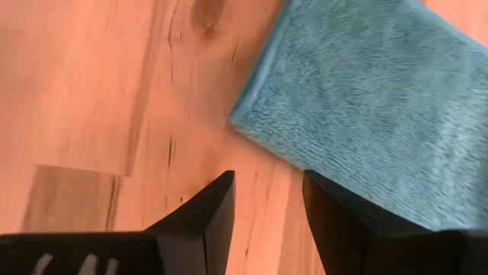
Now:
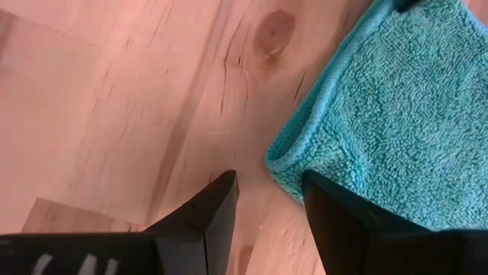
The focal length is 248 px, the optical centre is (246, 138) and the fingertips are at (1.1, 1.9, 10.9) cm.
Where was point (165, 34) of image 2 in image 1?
[116, 22]
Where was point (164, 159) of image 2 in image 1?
[132, 123]
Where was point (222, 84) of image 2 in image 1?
[169, 57]
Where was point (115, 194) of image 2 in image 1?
[97, 154]
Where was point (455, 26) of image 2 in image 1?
out of view
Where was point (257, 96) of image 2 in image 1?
[200, 63]
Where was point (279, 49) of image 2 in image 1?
[213, 22]
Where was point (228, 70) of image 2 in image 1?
[173, 45]
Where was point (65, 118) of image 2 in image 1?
[46, 103]
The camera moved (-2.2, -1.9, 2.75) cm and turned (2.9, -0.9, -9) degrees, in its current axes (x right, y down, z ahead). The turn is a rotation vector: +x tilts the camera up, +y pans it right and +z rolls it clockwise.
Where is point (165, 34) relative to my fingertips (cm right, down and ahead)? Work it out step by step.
Same point in image 1: (116, 22)
Lens distortion: small
Corrected for the turn = (116, 22) rotated by (-2.9, 0.9, 9) degrees = (142, 20)
Parallax in x = 142 − 165 = -23 px
Pixels from centre = 142 − 246 = -104 px
Depth = (focal length × move right − pixels from centre × move ahead) ÷ parallax = (248 × (-2.2) − (-104) × 2.75) ÷ (-23) = (-545.6 − (-286)) ÷ (-23) = -259.6 ÷ (-23) = 11.3 cm
Right of the camera = (x − centre x) × depth ÷ focal length = (165 − 246) × 11.3 ÷ 248 = -3.7 cm
Down from the camera = (y − centre y) × depth ÷ focal length = (34 − 138) × 11.3 ÷ 248 = -4.7 cm
From the fingertips = (right, down, depth) − fingertips = (-3.7, -4.7, 11.3) − (1.1, 1.9, 10.9) = (-4.8, -6.6, 0.4) cm
Between the fingers? no
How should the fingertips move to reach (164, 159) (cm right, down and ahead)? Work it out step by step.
Same point in image 1: (132, 123)
Lens distortion: small
Corrected for the turn = (132, 123) rotated by (-2.9, 0.9, 9) degrees = (140, 118)
Parallax in y = 118 − 159 = -41 px
Pixels from centre = 118 − 138 = -20 px
Depth = (focal length × move down − pixels from centre × move ahead) ÷ parallax = (248 × (-1.9) − (-20) × 2.75) ÷ (-41) = (-471.2 − (-55)) ÷ (-41) = -416.2 ÷ (-41) = 10.2 cm
Right of the camera = (x − centre x) × depth ÷ focal length = (164 − 246) × 10.2 ÷ 248 = -3.4 cm
Down from the camera = (y − centre y) × depth ÷ focal length = (159 − 138) × 10.2 ÷ 248 = 0.9 cm
From the fingertips = (right, down, depth) − fingertips = (-3.4, 0.9, 10.2) − (1.1, 1.9, 10.9) = (-4.5, -1.0, -0.7) cm
Between the fingers? maybe
